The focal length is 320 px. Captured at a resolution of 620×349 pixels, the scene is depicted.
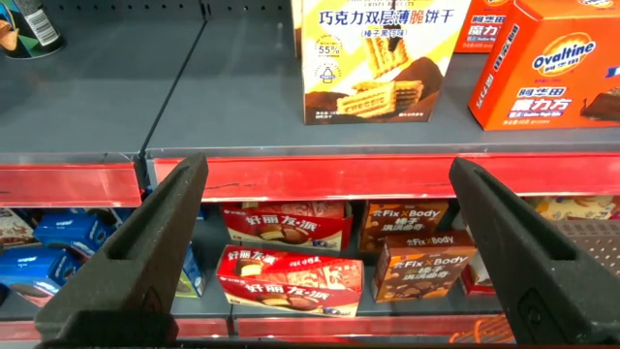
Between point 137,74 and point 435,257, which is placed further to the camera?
point 435,257

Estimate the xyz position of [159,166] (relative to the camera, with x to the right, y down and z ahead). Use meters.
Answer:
(-0.133, -0.007, 0.280)

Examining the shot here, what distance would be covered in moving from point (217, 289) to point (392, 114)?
46.2 cm

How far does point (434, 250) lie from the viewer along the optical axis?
50.4 cm

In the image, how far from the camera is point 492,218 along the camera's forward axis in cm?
9.4

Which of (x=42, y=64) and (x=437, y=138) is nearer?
(x=437, y=138)

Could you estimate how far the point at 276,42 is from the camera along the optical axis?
423 millimetres

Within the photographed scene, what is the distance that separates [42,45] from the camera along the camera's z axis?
401 mm

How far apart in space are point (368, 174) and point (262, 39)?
257 millimetres

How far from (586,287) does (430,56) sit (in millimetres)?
233

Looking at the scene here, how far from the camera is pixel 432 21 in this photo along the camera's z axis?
244 mm

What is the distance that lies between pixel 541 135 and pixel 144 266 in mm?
337

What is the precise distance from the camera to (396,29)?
24.7 centimetres

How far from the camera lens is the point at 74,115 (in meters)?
0.32

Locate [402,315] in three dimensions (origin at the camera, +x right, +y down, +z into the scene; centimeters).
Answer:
(16.6, 25.3, 56.1)

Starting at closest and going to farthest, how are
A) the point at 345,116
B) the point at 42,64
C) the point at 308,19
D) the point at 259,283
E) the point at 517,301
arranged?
the point at 517,301
the point at 308,19
the point at 345,116
the point at 42,64
the point at 259,283

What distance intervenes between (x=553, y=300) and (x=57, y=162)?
349mm

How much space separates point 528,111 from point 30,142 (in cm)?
45.3

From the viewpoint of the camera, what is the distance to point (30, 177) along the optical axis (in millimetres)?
272

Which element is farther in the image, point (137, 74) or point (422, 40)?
point (137, 74)

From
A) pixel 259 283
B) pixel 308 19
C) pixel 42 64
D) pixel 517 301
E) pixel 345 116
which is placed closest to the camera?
pixel 517 301

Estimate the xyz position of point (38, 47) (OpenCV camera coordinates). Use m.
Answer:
(-0.346, -0.161, 0.401)

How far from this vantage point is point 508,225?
3.41 inches
